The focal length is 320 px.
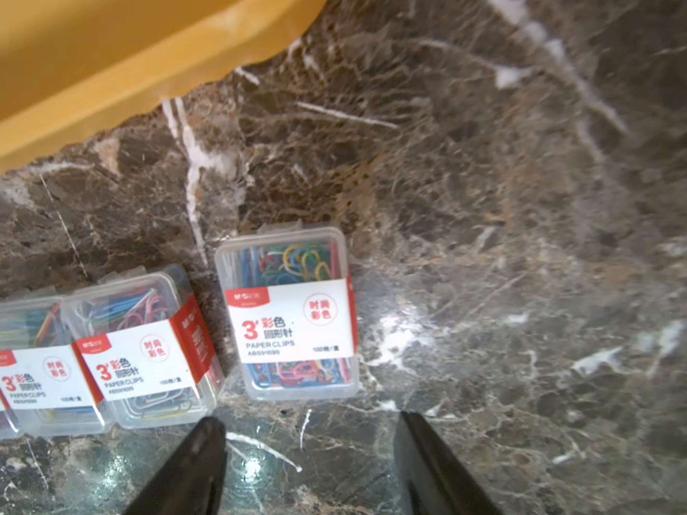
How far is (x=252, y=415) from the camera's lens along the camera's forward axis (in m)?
0.17

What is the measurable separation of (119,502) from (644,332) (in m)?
0.31

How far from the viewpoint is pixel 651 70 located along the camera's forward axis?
0.12m

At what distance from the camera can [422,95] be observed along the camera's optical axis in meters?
0.12

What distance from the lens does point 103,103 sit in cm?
6.2

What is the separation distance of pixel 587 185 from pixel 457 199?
0.05 meters

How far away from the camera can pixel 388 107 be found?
0.402 ft

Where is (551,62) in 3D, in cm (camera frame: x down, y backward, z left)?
(-6.4, -11.8, -7.2)

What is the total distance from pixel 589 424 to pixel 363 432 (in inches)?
4.34

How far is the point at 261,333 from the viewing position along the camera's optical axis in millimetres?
129

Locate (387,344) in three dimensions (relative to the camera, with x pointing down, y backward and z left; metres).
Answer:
(0.039, -0.158, -0.020)

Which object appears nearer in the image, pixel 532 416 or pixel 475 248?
pixel 475 248

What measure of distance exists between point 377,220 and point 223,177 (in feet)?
0.22

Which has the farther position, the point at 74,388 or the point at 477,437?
the point at 477,437

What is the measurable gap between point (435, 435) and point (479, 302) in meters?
0.08

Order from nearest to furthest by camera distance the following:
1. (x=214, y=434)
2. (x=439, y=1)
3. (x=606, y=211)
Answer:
(x=214, y=434) → (x=439, y=1) → (x=606, y=211)

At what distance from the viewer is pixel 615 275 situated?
14.5 centimetres

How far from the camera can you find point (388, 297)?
0.492 ft

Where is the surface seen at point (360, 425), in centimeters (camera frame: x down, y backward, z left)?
(8.5, -17.5, -0.8)

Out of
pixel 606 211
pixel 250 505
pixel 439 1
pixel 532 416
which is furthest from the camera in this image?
pixel 250 505

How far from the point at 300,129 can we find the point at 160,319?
0.10 meters

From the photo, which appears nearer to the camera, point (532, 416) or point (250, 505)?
point (532, 416)

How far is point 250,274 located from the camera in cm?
12.1
